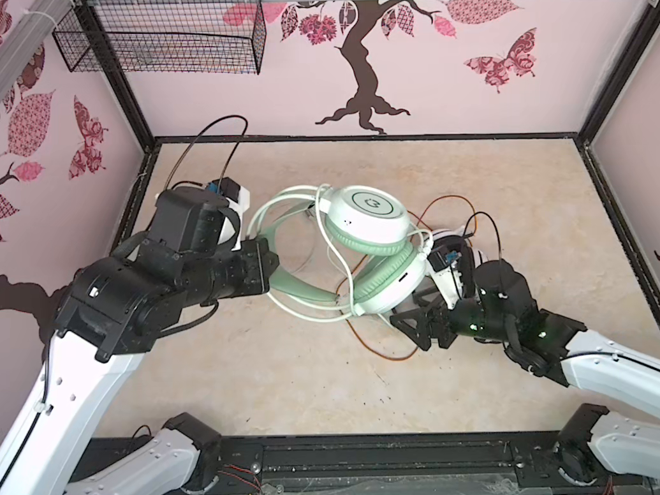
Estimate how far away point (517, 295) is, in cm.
62.5
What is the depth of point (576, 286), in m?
0.960
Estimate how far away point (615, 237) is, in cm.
104.2
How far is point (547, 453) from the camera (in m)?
0.766
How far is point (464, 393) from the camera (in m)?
0.833
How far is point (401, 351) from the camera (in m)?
0.879
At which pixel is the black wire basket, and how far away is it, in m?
(212, 35), 0.807 m
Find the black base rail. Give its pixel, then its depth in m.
(418, 467), 0.768 m
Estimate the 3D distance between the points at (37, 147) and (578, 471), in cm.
103.0
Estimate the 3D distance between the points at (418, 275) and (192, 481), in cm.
44.2
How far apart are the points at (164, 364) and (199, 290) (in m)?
0.491
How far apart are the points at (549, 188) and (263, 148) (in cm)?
73.8
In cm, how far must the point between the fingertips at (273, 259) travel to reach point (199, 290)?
17.8
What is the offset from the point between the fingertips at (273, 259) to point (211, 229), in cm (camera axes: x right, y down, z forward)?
-3.2, -6.2, -19.0
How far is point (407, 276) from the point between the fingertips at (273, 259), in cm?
21.0
